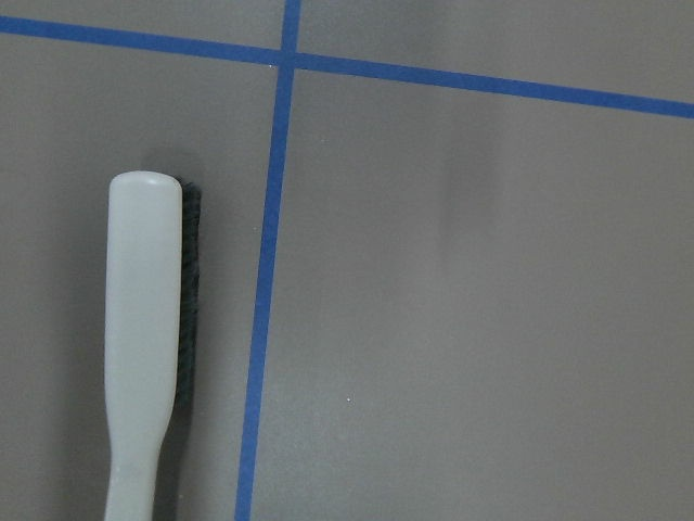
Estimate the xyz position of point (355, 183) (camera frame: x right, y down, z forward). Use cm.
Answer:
(0.4, -4.8, 32.3)

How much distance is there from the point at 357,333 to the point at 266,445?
0.309 feet

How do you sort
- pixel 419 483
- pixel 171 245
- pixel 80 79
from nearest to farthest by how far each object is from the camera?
pixel 171 245 → pixel 80 79 → pixel 419 483

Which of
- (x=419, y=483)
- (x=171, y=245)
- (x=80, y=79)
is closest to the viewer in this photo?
(x=171, y=245)

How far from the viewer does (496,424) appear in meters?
0.337

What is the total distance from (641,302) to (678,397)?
73mm

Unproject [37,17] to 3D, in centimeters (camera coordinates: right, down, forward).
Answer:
(-19.1, -14.8, 30.5)

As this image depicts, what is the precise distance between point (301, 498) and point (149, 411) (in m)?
0.119

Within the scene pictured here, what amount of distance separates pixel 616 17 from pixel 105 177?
13.63 inches

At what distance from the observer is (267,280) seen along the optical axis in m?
0.323

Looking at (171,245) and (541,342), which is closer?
(171,245)

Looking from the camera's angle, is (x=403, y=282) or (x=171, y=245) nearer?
(x=171, y=245)

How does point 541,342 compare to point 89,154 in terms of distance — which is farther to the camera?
point 541,342

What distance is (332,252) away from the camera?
1.065 ft

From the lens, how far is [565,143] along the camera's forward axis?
0.331m

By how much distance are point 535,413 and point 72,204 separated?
0.330 metres

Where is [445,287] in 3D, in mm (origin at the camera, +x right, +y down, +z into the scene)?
(64, 19, 331)

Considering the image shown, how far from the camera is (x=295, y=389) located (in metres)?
0.327

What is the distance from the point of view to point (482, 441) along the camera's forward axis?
0.337 metres

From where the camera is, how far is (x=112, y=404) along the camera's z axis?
0.278 meters

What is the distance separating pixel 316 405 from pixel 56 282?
0.182 meters

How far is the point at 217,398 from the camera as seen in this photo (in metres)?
0.325

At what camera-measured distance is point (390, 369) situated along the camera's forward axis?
331 mm
